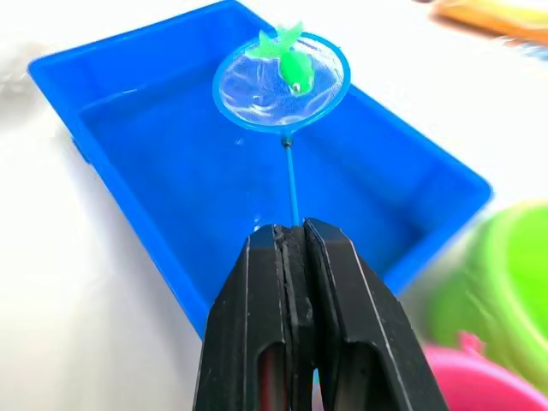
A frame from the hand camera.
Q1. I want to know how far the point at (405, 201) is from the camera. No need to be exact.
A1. Approximately 245 mm

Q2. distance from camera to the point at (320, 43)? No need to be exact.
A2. Approximately 187 mm

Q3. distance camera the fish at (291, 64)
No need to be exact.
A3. Approximately 178 mm

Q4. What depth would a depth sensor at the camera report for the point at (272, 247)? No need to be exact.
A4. Approximately 71 mm

